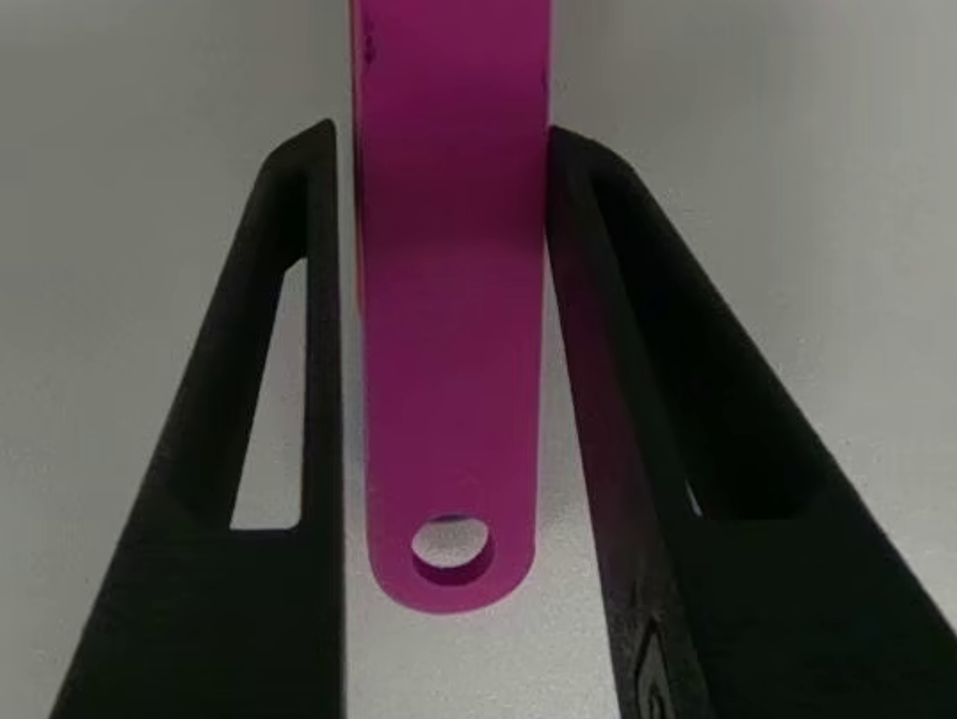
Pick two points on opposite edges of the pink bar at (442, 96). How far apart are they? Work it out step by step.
True size ≈ 1.9 cm
Edge pixels: (356, 96), (546, 96)
Size in pixels = 546 - 356 = 190 px
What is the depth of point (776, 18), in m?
0.139
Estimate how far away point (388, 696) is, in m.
0.152
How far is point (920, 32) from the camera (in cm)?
14.1
